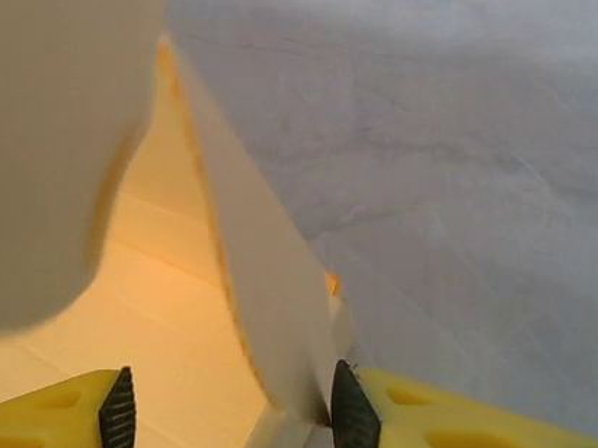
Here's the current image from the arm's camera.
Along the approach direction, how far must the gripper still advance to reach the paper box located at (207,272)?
Estimated 91 millimetres.
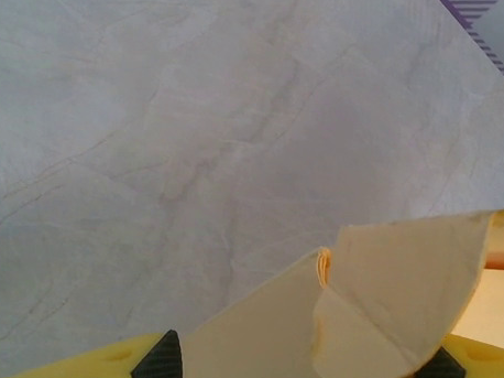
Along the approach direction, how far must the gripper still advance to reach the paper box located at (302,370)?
Estimated 9 millimetres.
